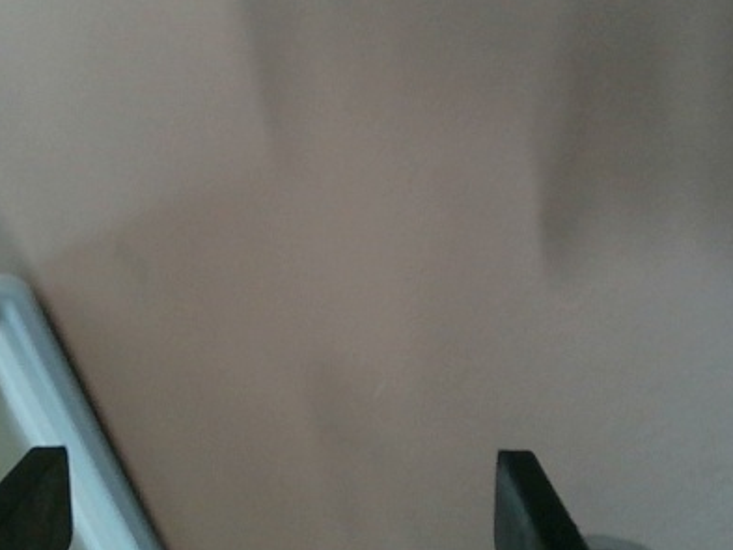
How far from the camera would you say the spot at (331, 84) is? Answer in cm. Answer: It's roughly 21.4 centimetres from the lens.
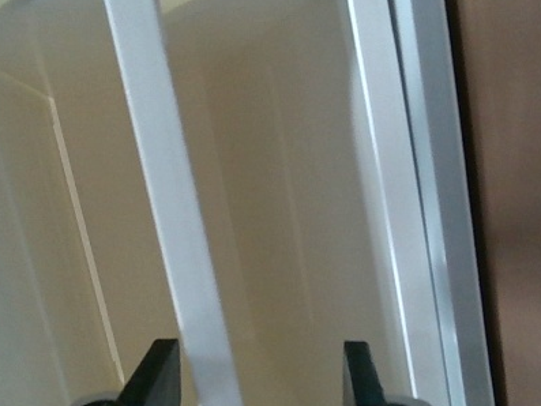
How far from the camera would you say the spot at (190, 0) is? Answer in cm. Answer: It's roughly 17.3 centimetres from the lens.
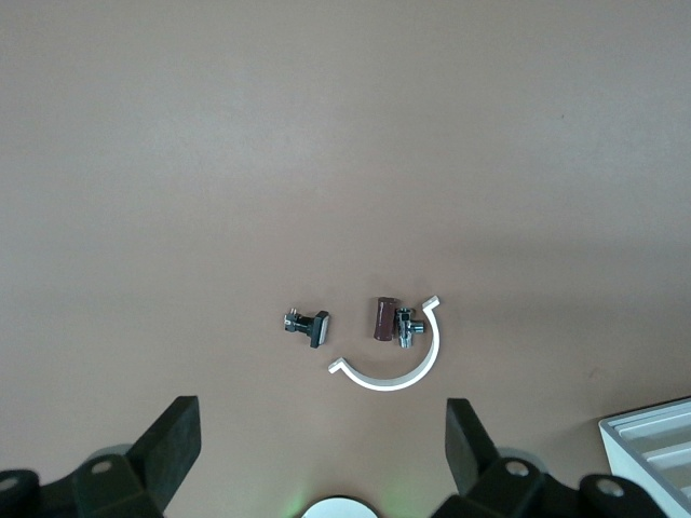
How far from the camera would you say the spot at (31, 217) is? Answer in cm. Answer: It's roughly 64.6 centimetres from the lens.
